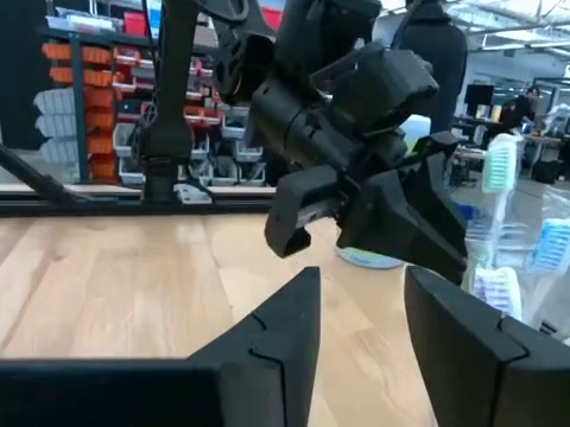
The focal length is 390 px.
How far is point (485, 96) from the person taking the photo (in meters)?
4.82

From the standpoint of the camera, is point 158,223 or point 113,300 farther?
point 158,223

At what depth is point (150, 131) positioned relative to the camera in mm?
605

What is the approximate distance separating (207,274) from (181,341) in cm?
13.0

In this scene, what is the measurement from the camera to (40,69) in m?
3.63

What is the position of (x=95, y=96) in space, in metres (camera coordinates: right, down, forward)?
(-1.118, -0.696, 2.400)

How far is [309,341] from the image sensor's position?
0.08 metres

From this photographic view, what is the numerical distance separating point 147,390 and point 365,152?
23.4 cm

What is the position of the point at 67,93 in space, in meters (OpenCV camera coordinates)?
(-1.271, -0.708, 2.386)

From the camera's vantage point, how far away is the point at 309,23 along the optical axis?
25.8 centimetres

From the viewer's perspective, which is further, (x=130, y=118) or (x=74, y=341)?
(x=130, y=118)

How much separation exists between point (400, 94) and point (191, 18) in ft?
1.30

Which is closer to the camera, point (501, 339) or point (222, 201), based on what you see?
point (501, 339)

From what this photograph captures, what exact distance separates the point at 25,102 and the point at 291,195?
14.291 ft

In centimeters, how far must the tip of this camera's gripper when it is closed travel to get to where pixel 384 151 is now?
16.6

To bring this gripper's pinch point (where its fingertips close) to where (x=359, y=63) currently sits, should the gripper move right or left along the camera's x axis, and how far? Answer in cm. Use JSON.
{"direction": "right", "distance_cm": 2.6}

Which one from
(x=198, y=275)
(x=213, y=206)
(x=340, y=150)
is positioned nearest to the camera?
(x=340, y=150)

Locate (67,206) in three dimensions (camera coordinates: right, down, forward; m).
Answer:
(-0.334, -0.010, 0.626)

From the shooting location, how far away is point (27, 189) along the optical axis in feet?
2.24

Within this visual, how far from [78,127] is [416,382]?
2.57 meters

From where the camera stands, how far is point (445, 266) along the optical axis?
0.23 metres

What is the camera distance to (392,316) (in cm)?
42.2

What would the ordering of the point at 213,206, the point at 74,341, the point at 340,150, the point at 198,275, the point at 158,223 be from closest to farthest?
the point at 340,150
the point at 74,341
the point at 198,275
the point at 158,223
the point at 213,206

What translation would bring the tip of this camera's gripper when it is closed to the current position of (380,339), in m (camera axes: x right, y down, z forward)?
(0.075, 0.109, 0.271)

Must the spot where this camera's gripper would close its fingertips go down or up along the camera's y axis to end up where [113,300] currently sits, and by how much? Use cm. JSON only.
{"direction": "down", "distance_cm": 7.2}

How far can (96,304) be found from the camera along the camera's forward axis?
40.9cm

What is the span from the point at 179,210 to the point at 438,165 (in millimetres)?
501
